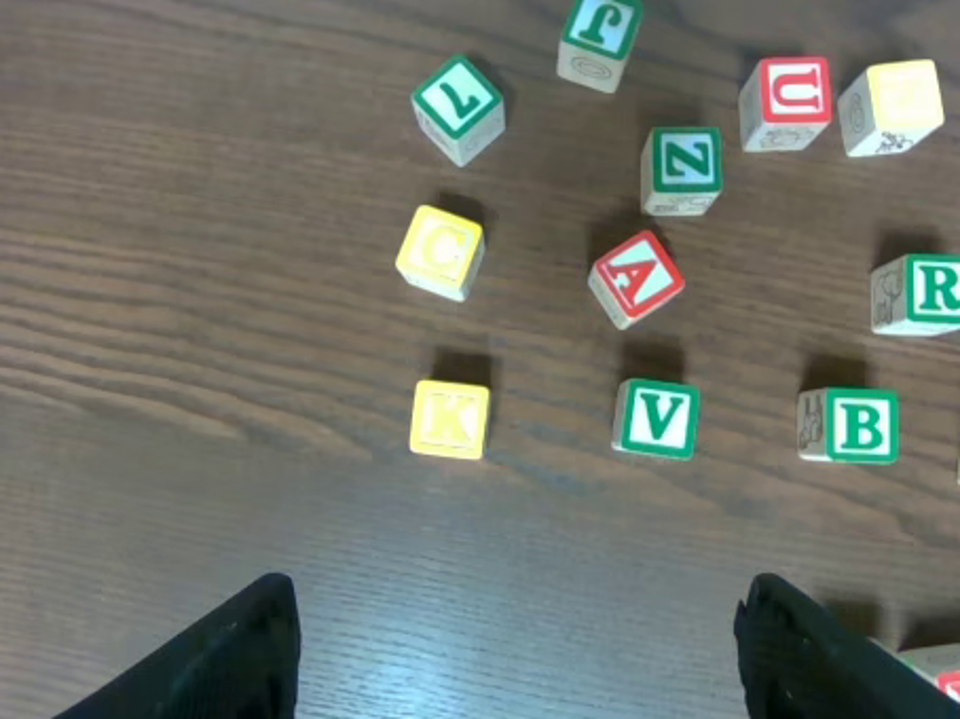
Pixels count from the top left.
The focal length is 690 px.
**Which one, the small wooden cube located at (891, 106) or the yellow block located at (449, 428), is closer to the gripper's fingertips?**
yellow block

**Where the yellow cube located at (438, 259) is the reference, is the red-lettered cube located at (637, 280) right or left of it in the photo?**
right

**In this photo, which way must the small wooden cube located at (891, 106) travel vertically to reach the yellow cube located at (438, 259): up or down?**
down

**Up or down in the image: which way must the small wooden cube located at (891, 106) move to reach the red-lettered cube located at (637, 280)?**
down

